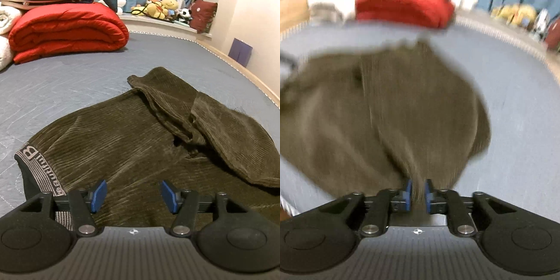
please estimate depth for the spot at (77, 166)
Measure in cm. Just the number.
24.0

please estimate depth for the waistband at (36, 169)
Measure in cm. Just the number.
21.1

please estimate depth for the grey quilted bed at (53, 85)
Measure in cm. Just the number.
41.3

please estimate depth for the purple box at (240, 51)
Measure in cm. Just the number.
103.4

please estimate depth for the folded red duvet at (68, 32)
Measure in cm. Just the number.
51.3

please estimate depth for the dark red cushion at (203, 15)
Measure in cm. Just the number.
104.4

